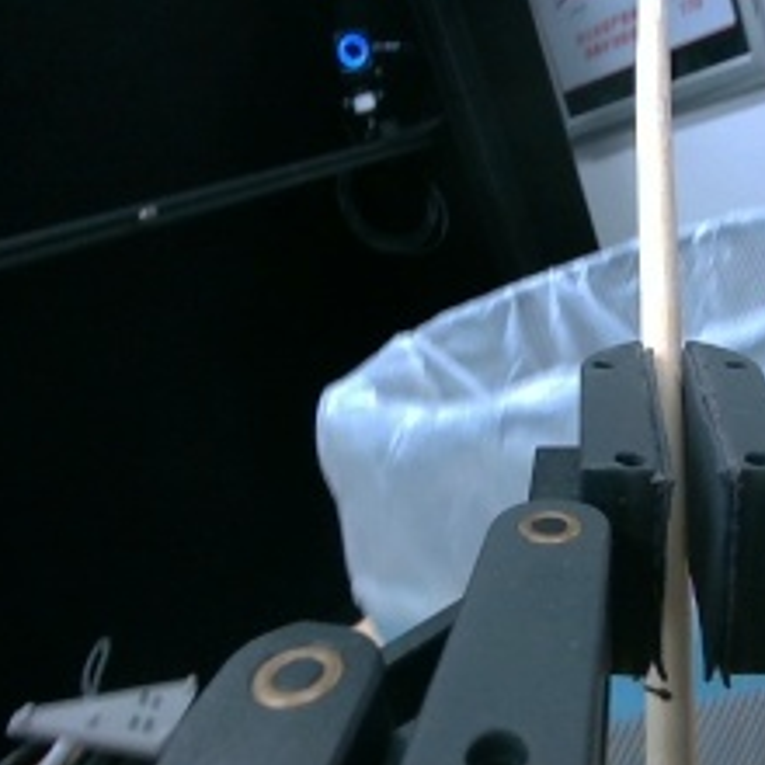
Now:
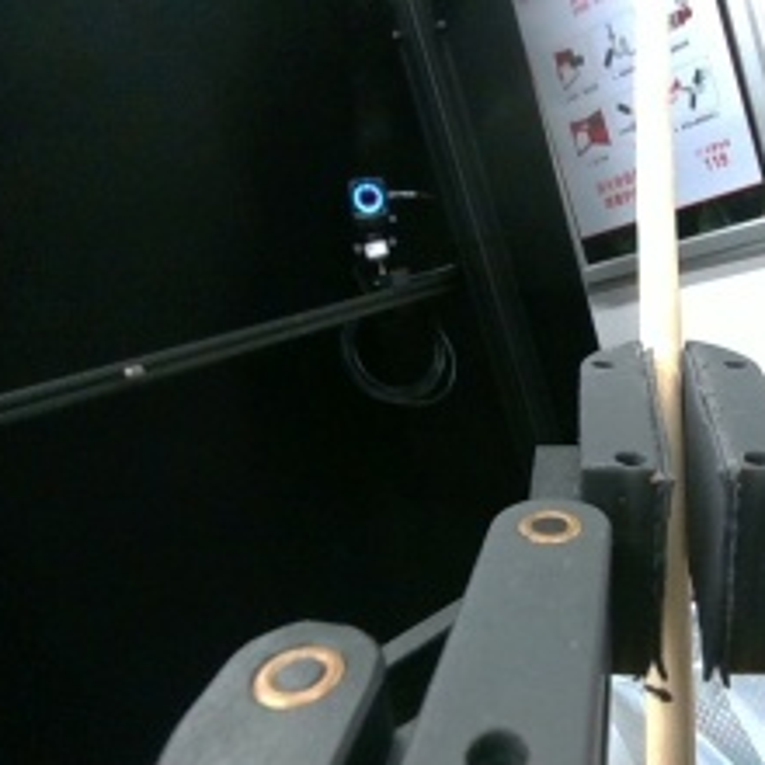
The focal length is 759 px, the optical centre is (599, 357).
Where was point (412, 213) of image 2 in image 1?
[397, 65]
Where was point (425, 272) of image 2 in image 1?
[413, 126]
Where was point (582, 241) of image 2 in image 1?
[564, 95]
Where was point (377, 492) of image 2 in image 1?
[380, 334]
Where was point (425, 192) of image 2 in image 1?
[410, 43]
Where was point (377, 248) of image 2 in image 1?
[365, 102]
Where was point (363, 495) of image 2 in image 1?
[367, 337]
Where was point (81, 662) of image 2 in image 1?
[128, 475]
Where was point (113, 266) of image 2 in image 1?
[115, 114]
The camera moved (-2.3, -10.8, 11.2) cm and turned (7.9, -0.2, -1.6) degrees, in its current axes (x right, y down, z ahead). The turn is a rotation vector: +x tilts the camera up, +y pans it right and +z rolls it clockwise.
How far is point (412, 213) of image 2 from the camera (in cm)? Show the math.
In image 1: (397, 65)
Lens distortion: small
Corrected for the turn = (397, 65) rotated by (-7.9, 0.2, 1.6) degrees = (415, 175)
Shift in y = 175 - 213 = -38 px
Pixels from centre = 175 - 357 = -182 px
Depth = (focal length * move down - pixels from centre * move ahead) / shift = (759 * (-10.8) - (-182) * 11.2) / (-38) = (-8197.2 - (-2038.4)) / (-38) = -6158.8 / (-38) = 162.1 cm
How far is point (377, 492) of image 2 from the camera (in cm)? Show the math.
In image 1: (380, 334)
Lens distortion: small
Corrected for the turn = (380, 334) rotated by (-7.9, 0.2, 1.6) degrees = (381, 433)
Shift in y = 433 - 492 = -59 px
Pixels from centre = 433 - 357 = 76 px
Depth = (focal length * move down - pixels from centre * move ahead) / shift = (759 * (-10.8) - 76 * 11.2) / (-59) = (-8197.2 - 851.2) / (-59) = -9048.4 / (-59) = 153.4 cm
